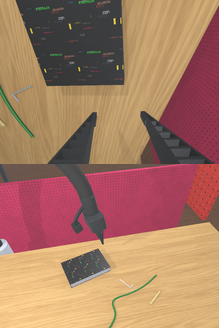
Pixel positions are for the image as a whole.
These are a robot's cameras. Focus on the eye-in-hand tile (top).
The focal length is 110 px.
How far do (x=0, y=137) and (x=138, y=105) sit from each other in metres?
0.38

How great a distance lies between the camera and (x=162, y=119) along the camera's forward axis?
2.327 feet

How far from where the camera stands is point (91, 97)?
0.655ft

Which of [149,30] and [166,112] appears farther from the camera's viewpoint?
[166,112]

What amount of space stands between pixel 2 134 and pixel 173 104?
0.72 m

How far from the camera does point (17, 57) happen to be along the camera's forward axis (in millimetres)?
187

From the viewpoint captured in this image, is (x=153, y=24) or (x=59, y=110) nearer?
(x=153, y=24)

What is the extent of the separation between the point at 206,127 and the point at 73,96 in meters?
0.46

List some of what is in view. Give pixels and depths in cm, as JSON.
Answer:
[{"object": "book", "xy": [76, 40], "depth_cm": 13.5}, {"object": "hex key", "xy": [19, 91], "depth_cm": 21.6}]

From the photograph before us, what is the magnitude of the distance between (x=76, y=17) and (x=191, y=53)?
0.15m

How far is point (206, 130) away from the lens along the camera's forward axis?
38.3 cm

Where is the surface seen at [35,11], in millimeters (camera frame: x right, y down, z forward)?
(-85, -81, 128)

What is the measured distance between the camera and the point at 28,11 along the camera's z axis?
129 mm

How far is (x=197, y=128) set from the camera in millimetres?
421

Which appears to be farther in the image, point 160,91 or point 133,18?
point 160,91

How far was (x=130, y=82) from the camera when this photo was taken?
0.17m

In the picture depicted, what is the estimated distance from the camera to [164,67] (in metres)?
0.16

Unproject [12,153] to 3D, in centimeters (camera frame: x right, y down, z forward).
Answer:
(-28.6, 21.4, 33.0)
